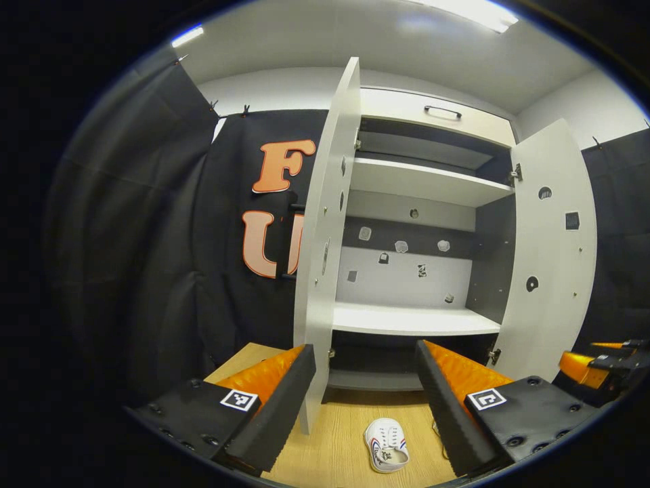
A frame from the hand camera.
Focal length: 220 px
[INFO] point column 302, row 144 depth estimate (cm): 95.8
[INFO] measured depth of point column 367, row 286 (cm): 78.0
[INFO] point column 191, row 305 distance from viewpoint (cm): 85.7
